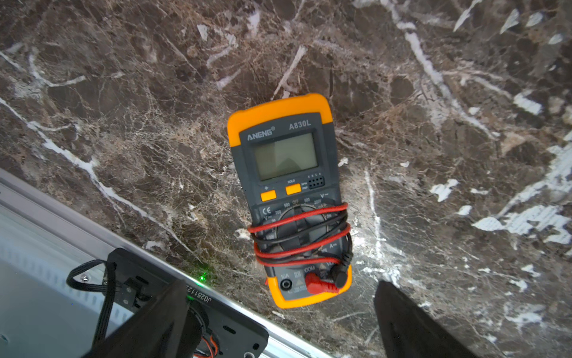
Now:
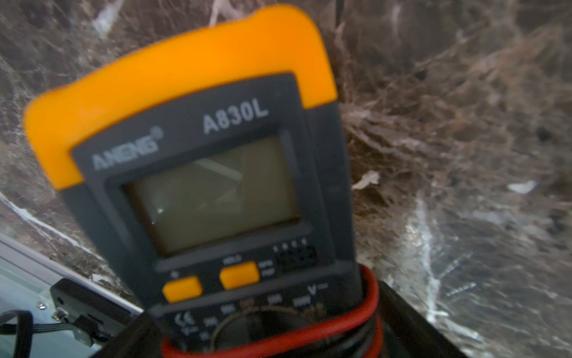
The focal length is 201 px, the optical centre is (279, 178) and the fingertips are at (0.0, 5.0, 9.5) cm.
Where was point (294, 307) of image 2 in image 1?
[314, 204]
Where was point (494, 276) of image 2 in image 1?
[403, 211]
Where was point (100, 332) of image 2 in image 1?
[141, 294]
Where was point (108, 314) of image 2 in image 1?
[155, 274]
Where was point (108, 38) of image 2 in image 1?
[222, 89]
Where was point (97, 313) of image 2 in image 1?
[146, 274]
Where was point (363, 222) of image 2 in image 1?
[341, 185]
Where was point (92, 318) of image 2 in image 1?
[139, 280]
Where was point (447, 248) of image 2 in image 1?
[381, 197]
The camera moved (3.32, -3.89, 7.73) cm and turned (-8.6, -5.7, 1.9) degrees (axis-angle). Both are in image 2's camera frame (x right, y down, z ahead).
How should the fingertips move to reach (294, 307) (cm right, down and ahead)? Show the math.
In image 1: (314, 204)
Lens distortion: small
Corrected for the turn = (314, 204) rotated by (8.6, 5.7, -1.9) degrees = (335, 172)
Disparity in y = 172 - 307 = -135 px
Pixels from centre = 172 - 178 = -6 px
Depth = (focal length · move down - pixels from centre · move ahead) / disparity = (201 · (-3.89) - (-6) · 7.73) / (-135) = (-781.89 - (-46.38)) / (-135) = -735.51 / (-135) = 5.4 cm
Right of the camera ≈ 0.4 cm
Down from the camera ≈ 3.3 cm
From the fingertips = (right, down, depth) - fingertips = (0.4, 3.3, 5.4) - (0.0, 5.0, 9.5) = (0.4, -1.7, -4.1) cm
Would closing now pinch that exact spot? no
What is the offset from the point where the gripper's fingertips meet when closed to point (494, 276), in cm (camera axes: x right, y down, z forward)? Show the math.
In image 1: (403, 211)
Lens distortion: small
Corrected for the turn = (403, 211) rotated by (8.6, 5.7, -1.9) degrees = (431, 177)
Disparity in y = 177 - 276 = -99 px
Pixels from centre = 177 - 178 = -1 px
Depth = (focal length · move down - pixels from centre · move ahead) / disparity = (201 · (-3.89) - (-1) · 7.73) / (-99) = (-781.89 - (-7.73)) / (-99) = -774.16 / (-99) = 7.8 cm
Right of the camera ≈ 8.4 cm
Down from the camera ≈ 3.6 cm
From the fingertips = (right, down, depth) - fingertips = (8.4, 3.6, 7.8) - (0.0, 5.0, 9.5) = (8.4, -1.4, -1.7) cm
Would closing now pinch that exact spot? no
